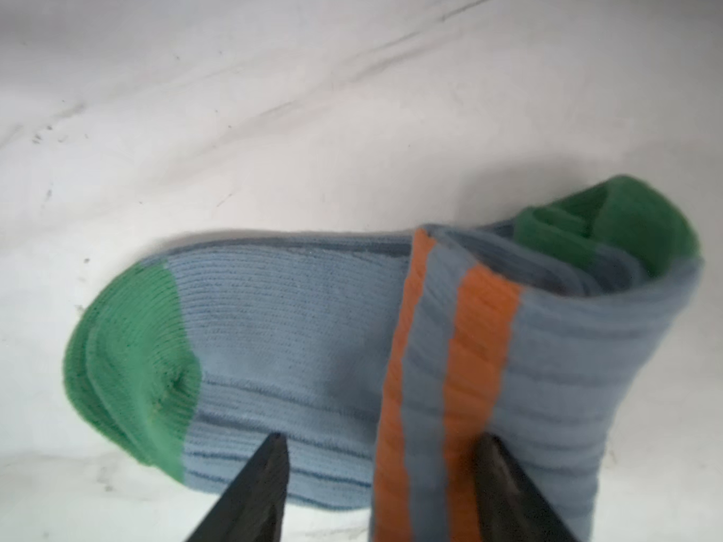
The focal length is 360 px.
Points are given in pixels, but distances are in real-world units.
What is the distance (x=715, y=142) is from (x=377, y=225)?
0.094 meters

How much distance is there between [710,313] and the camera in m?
0.098

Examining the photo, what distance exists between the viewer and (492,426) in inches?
3.12

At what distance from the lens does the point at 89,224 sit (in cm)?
13.2

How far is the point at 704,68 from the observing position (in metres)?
0.087

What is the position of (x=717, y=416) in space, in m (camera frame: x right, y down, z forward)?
(0.105, 0.040, 0.104)

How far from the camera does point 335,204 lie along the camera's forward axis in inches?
4.45

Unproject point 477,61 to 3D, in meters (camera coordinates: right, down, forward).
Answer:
(0.033, -0.055, 0.097)

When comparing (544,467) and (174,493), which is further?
(174,493)

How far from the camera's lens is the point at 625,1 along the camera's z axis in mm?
87

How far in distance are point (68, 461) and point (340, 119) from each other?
0.553 ft

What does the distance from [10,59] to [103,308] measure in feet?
0.285

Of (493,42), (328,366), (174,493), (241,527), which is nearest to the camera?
(241,527)

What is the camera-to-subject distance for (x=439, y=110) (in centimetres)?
10.1

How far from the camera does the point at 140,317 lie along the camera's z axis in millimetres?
127

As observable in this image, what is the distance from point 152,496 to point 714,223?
0.212 m

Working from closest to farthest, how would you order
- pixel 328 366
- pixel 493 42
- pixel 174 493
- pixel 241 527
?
pixel 241 527 < pixel 493 42 < pixel 328 366 < pixel 174 493

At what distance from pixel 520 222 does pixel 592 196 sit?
20 millimetres

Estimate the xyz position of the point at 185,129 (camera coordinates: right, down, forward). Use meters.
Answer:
(-0.057, -0.044, 0.117)

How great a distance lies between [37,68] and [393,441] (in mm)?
161

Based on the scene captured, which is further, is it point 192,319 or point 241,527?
point 192,319

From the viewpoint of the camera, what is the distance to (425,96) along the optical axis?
0.332 ft

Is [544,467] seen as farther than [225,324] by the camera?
No
